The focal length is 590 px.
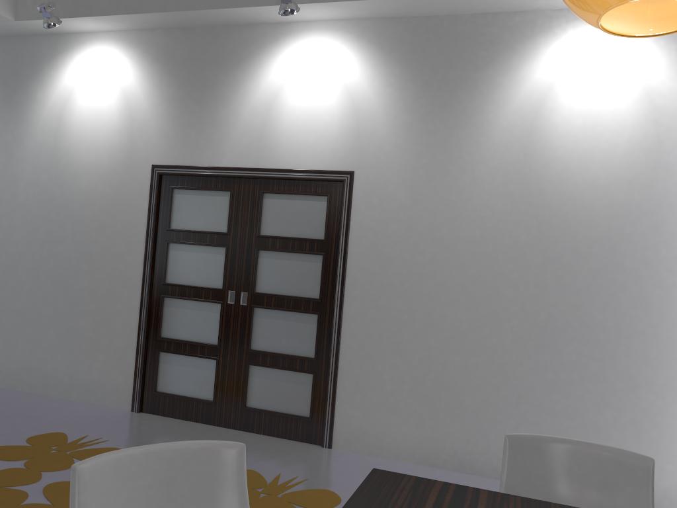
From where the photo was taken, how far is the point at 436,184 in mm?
4164

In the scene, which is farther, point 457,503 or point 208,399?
point 208,399

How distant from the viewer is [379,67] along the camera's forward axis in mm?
4319

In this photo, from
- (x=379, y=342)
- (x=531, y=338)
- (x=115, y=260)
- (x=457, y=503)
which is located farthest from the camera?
(x=115, y=260)

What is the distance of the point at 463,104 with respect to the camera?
4.13m

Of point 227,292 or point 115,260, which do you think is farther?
point 115,260

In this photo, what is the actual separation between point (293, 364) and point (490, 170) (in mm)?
2035

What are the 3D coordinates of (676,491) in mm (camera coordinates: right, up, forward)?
(2098, -1477, 3644)

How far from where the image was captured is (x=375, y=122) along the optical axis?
4.32 meters

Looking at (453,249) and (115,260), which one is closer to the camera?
(453,249)

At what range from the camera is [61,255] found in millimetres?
5144

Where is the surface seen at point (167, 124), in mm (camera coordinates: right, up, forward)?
(-1417, 1077, 4860)

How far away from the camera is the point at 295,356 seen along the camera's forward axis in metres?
4.46

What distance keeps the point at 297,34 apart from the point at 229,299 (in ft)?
7.01

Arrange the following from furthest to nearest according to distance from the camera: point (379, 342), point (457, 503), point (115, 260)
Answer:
point (115, 260), point (379, 342), point (457, 503)

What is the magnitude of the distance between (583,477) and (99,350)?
4.10 metres

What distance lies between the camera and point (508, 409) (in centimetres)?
396

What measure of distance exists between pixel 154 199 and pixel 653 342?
3843 mm

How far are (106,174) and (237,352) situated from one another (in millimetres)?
1928

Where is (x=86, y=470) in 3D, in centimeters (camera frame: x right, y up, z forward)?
(-67, -57, 155)

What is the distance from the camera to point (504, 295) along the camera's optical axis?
157 inches

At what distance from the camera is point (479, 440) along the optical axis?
401 centimetres

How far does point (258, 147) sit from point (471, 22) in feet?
5.95
